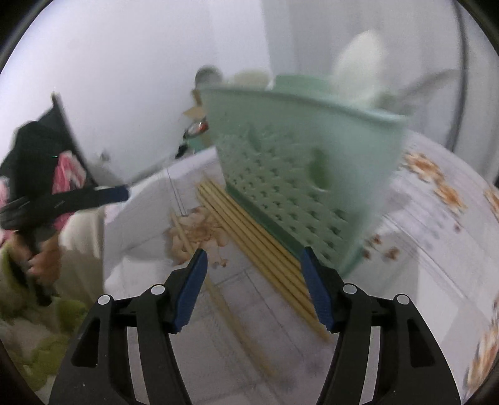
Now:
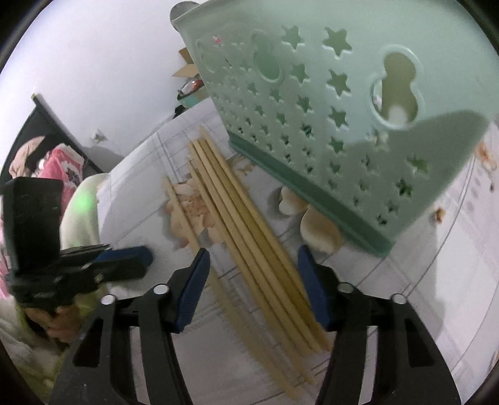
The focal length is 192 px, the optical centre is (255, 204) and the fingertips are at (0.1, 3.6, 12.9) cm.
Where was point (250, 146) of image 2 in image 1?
[240, 195]
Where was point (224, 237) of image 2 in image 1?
[218, 258]
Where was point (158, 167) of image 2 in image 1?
[165, 200]
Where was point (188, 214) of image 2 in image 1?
[187, 240]
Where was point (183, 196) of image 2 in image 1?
[185, 226]
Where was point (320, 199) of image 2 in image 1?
[284, 239]
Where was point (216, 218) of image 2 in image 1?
[211, 245]
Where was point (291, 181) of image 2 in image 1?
[266, 224]
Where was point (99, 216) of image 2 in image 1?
[105, 230]
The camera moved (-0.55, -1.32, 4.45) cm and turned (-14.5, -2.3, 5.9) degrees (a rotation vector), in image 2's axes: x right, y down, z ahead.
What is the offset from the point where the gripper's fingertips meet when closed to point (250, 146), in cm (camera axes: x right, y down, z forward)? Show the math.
Same point in image 1: (240, 195)
Lens distortion: small
Corrected for the turn = (240, 195) rotated by (14.5, 2.3, -5.9) degrees = (244, 146)
Shift in x = 244 - 250 = -6 px, too small to triangulate
Depth by eye ≈ 15.9 cm
Right of the camera = (x - centre x) × depth / focal length = (250 - 255) × 15.9 / 192 = -0.4 cm
Down from the camera = (y - centre y) × depth / focal length = (146 - 204) × 15.9 / 192 = -4.8 cm
From the fingertips = (right, down, depth) - fingertips = (-0.4, -4.8, 15.9) - (0.1, 3.6, 12.9) = (-0.5, -8.4, 3.0) cm
If I closed now, would that point be between the fingertips? no
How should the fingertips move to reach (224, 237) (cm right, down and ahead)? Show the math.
Same point in image 1: (218, 258)
Lens distortion: too large to triangulate
Depth by eye ≈ 13.8 cm
Right of the camera = (x - centre x) × depth / focal length = (224 - 255) × 13.8 / 192 = -2.2 cm
Down from the camera = (y - centre y) × depth / focal length = (237 - 204) × 13.8 / 192 = 2.4 cm
From the fingertips = (right, down, depth) - fingertips = (-2.2, 2.4, 13.8) - (0.1, 3.6, 12.9) = (-2.3, -1.2, 0.9) cm
If I closed now, would that point be between the fingertips? maybe
